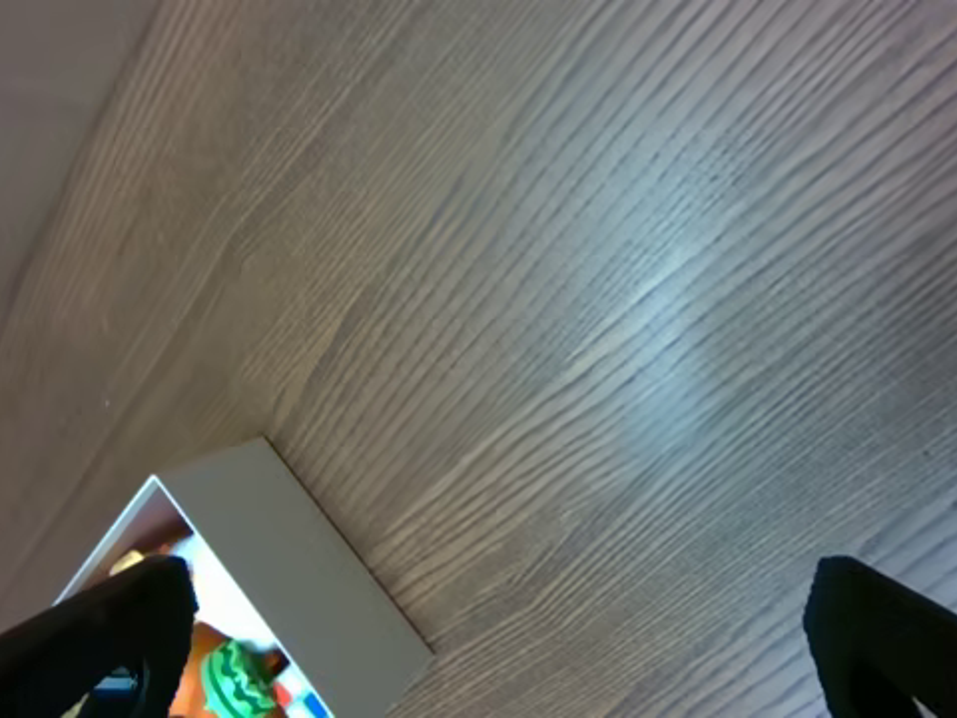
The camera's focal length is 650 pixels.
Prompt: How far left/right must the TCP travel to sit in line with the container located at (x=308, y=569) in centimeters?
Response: Left 11.5 centimetres

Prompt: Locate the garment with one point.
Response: This photo doesn't show any garment.

